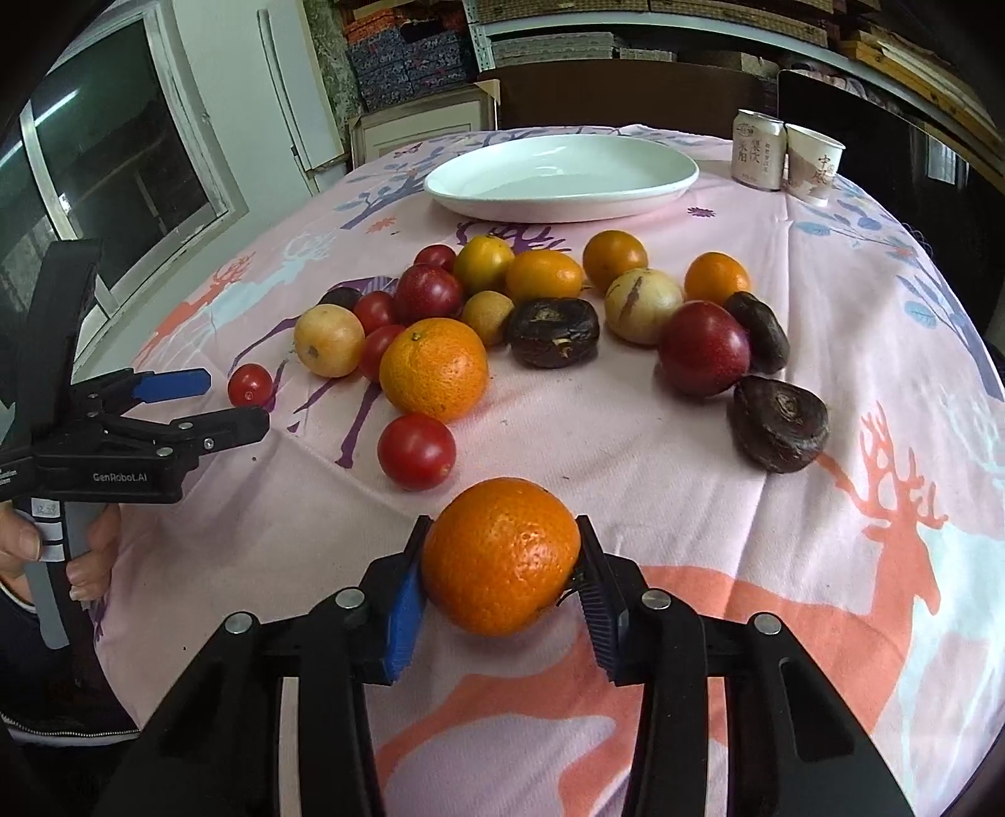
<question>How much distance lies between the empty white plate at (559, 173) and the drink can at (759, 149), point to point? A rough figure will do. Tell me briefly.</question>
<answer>23 cm or so.</answer>
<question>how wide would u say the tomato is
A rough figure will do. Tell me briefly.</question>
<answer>About 3 cm across.</answer>
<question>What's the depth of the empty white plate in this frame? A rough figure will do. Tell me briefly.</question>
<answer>Roughly 34 cm from the viewpoint.</answer>
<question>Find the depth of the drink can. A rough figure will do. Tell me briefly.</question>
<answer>About 26 cm.</answer>
